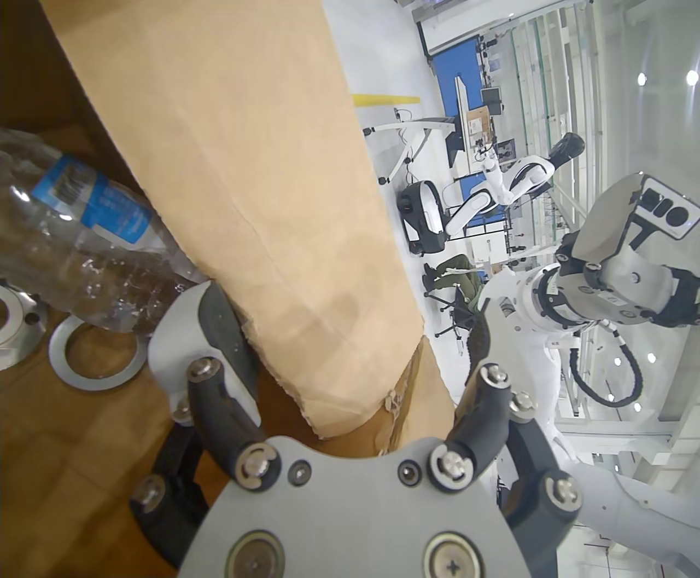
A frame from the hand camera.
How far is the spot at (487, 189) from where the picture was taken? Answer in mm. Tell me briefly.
The z-distance from the camera to the spot at (487, 189) is 2265mm.
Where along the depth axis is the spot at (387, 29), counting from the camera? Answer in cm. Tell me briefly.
The spot at (387, 29) has a depth from the camera of 306.9cm.
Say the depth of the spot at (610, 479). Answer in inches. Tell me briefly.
The spot at (610, 479) has a depth from the camera of 14.0in.
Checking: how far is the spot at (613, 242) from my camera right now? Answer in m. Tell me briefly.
The spot at (613, 242) lies at roughly 0.166m from the camera.
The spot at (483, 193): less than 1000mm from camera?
No
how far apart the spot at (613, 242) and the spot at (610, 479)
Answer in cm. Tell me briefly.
Taking depth into account, the spot at (613, 242) and the spot at (610, 479) are 43.3cm apart.
